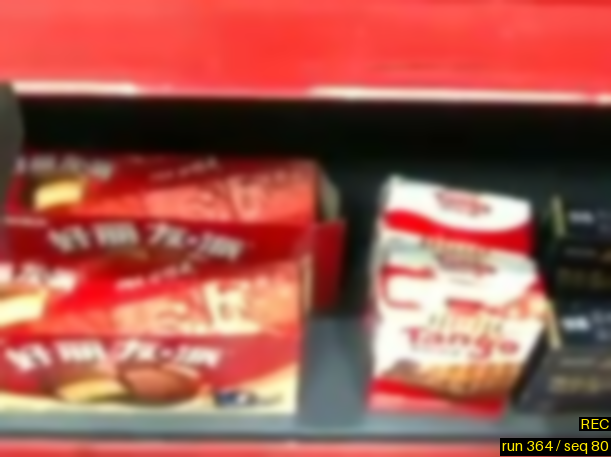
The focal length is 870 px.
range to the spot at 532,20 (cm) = 29.8
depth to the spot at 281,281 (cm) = 61.2
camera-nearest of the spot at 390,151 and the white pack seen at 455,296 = white pack seen at 455,296
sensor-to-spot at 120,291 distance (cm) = 60.4
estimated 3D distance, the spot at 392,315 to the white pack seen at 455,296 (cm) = 4.4
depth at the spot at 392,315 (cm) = 58.5
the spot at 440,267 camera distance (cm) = 59.0
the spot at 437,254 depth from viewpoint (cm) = 59.5
